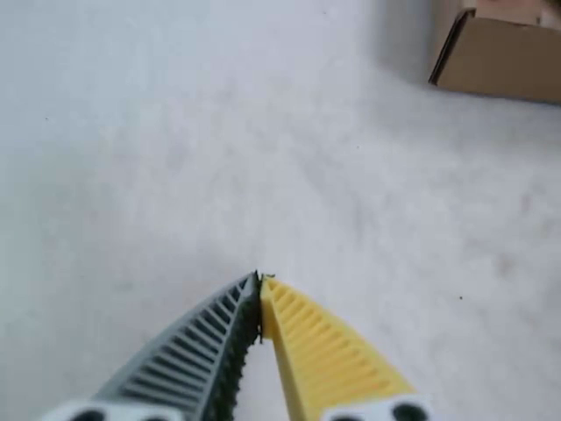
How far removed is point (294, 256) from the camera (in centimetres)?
16.3

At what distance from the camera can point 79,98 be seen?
0.202m

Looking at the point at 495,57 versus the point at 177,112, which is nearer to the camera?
the point at 495,57

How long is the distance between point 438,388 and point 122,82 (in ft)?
0.650

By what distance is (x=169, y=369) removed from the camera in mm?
92

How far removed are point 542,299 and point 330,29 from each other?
0.507 feet

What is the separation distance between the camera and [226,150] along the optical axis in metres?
0.184

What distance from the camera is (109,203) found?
180 millimetres

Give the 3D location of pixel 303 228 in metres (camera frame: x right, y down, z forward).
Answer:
(0.010, 0.006, 0.167)

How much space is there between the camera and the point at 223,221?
0.172m

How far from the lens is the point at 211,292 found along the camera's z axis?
0.161m

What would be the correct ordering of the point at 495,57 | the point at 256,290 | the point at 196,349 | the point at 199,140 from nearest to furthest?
the point at 196,349 < the point at 256,290 < the point at 495,57 < the point at 199,140

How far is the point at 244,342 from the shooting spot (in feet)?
0.364

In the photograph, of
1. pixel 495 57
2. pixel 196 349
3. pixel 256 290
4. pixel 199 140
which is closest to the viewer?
pixel 196 349

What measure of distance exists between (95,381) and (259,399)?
0.065 m

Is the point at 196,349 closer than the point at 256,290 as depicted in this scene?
Yes

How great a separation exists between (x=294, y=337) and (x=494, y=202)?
109mm

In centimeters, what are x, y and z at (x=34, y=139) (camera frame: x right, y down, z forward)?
(-12.1, -3.6, 19.6)

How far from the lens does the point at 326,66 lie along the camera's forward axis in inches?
7.66

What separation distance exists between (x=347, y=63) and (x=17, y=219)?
0.563 ft

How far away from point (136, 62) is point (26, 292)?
0.123 m

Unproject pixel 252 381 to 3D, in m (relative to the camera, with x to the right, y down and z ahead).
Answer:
(-0.010, 0.063, 0.148)

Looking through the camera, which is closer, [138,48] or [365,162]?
[365,162]
